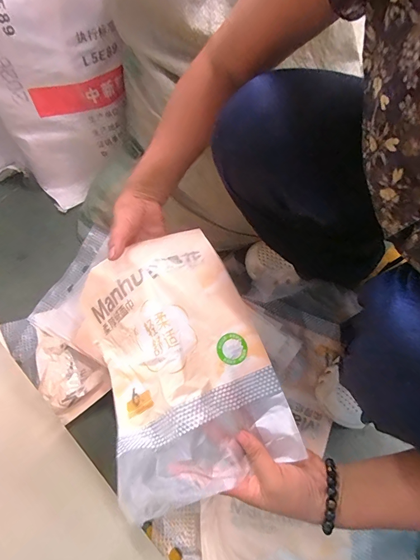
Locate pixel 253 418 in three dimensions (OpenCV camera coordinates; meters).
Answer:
(0.051, 0.162, 0.394)

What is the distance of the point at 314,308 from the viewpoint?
2.097 ft

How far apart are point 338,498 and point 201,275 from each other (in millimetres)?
282

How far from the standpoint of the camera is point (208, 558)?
49.4cm

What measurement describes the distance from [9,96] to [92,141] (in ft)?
0.516

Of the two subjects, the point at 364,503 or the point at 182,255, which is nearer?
the point at 364,503

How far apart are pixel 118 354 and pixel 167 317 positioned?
10.1 cm

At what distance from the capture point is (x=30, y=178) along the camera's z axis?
75.0 centimetres

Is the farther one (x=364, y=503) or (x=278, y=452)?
(x=278, y=452)

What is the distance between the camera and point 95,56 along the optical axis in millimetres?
604

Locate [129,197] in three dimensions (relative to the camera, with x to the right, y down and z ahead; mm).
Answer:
(-111, -114, 465)

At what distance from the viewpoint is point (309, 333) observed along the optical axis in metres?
0.624

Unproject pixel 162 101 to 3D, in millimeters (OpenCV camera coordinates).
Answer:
(-75, -278, 527)

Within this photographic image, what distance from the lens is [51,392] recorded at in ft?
1.888

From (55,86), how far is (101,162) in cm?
16.3

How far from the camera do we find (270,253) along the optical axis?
2.111 ft

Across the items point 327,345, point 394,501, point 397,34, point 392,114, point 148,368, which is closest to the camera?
point 397,34

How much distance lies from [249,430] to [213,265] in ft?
0.675

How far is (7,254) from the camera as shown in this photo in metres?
0.713

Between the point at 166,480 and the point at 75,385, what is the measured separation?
1.002ft

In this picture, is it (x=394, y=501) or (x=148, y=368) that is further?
(x=148, y=368)

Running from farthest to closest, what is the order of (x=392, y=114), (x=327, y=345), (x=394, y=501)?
(x=327, y=345) > (x=394, y=501) > (x=392, y=114)

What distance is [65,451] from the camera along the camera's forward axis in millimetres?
545
